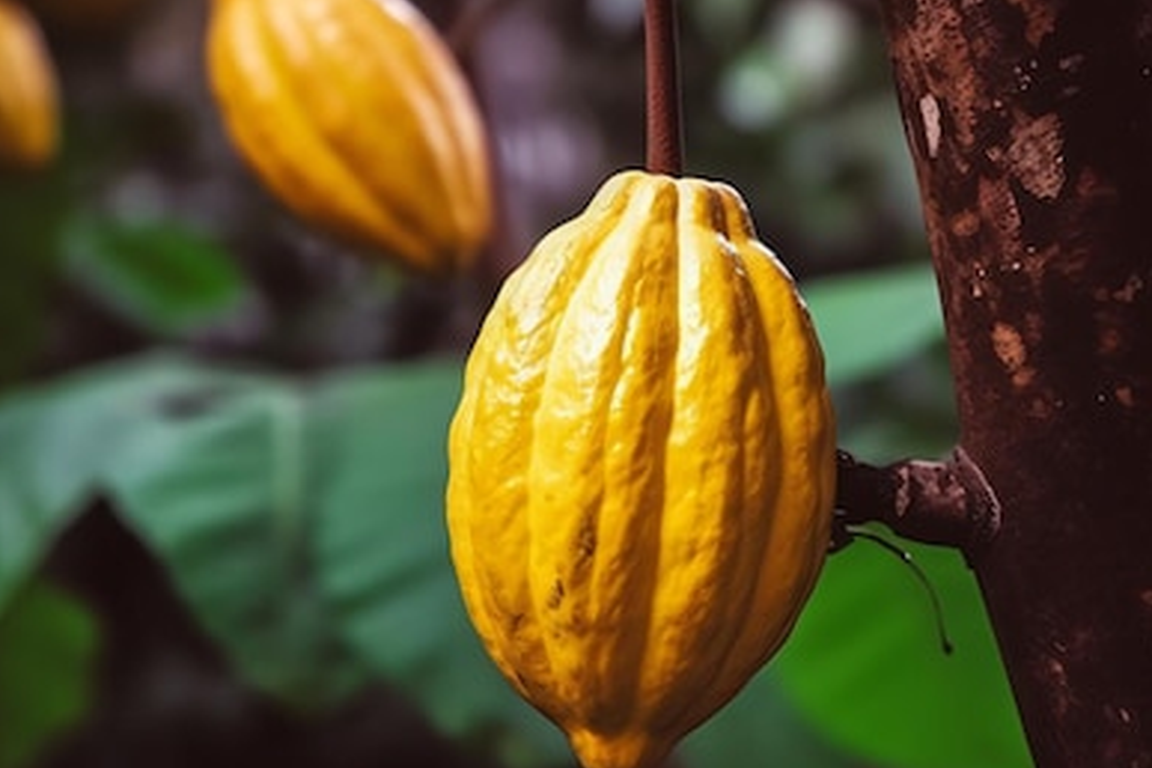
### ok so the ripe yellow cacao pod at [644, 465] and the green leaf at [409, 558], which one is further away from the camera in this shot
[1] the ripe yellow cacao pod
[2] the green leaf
[2] the green leaf

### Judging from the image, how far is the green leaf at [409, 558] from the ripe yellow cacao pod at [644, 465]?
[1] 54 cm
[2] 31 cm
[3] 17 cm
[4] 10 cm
[1] 54 cm

